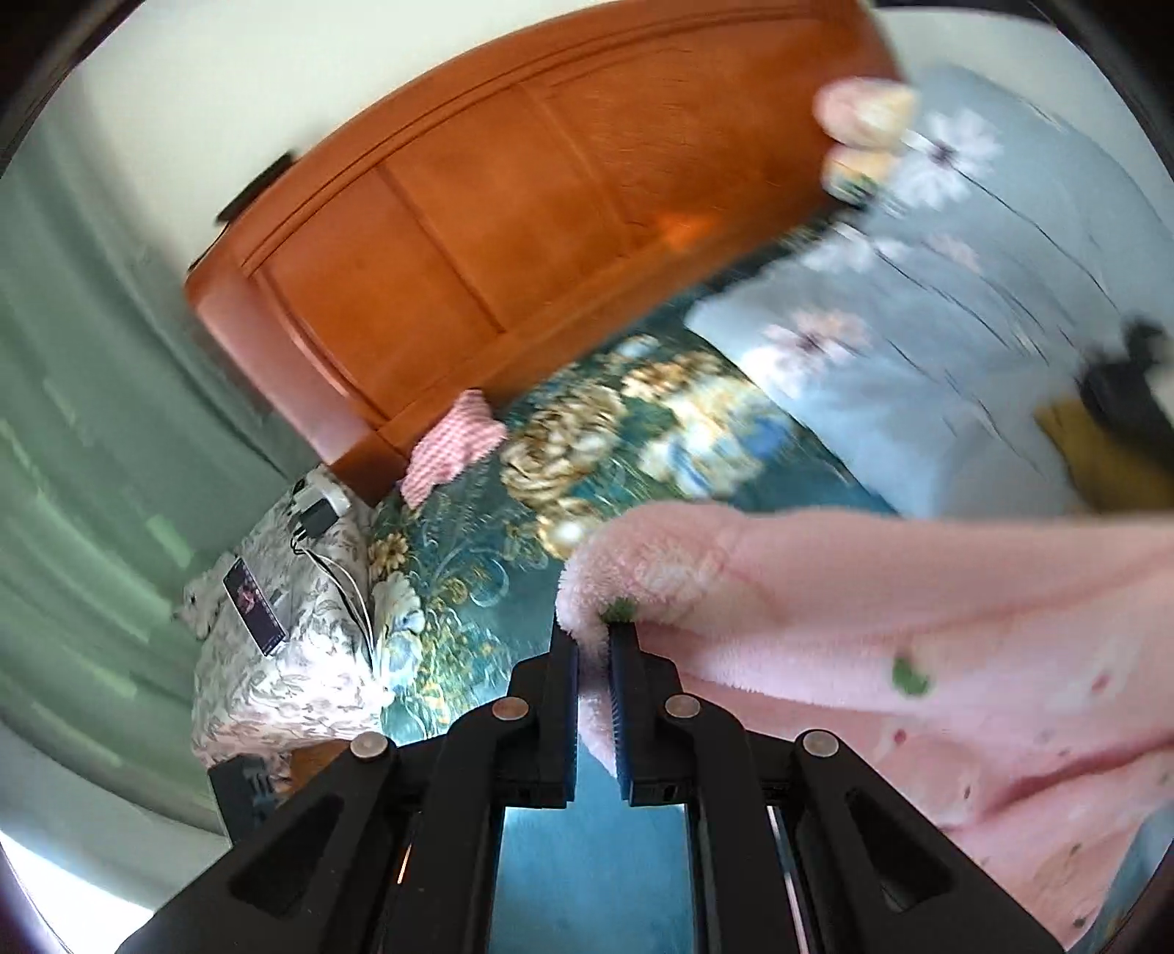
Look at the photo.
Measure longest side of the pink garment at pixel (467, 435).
It measures roughly 0.197 m.
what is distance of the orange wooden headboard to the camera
0.622 m or so.
